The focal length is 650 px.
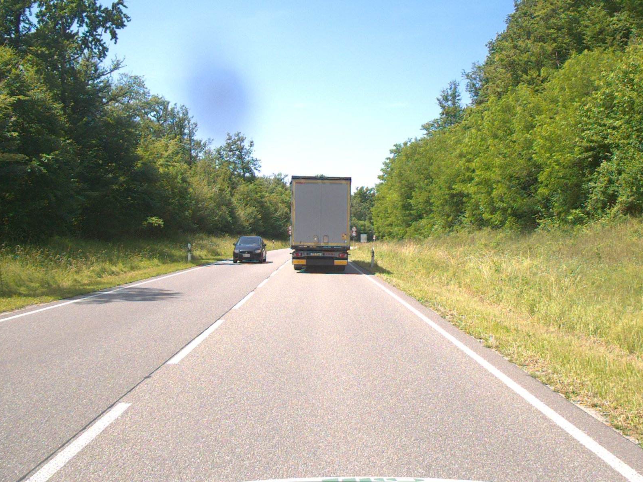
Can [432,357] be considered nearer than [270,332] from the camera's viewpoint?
Yes

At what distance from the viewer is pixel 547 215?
1075 inches

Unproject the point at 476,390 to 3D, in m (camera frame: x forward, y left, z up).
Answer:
(6.59, -1.57, -1.45)

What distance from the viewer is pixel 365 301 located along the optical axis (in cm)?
1546

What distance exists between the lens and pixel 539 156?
81.2ft

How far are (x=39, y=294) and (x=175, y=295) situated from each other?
3413mm

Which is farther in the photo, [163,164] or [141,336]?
[163,164]

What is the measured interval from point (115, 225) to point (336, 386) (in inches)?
1452

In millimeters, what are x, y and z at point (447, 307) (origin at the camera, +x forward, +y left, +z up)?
(14182, -2763, -1399)

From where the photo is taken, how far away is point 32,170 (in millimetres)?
27193

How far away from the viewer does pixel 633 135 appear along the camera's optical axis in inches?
819

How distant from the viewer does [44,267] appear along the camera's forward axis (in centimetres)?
2203

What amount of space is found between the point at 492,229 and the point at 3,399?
32370 mm

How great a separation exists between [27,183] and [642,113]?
25455 mm

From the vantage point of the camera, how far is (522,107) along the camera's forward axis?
31.0 meters

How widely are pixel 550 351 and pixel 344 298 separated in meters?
8.11

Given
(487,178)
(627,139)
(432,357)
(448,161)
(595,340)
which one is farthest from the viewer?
(448,161)

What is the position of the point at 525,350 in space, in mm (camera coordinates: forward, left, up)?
(8716, -2753, -1419)

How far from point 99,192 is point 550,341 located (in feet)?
108

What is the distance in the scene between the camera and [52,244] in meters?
31.5

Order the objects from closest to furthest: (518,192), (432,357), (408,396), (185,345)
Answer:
(408,396), (432,357), (185,345), (518,192)

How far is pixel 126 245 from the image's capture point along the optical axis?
134 ft

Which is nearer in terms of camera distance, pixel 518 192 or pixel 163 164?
pixel 518 192
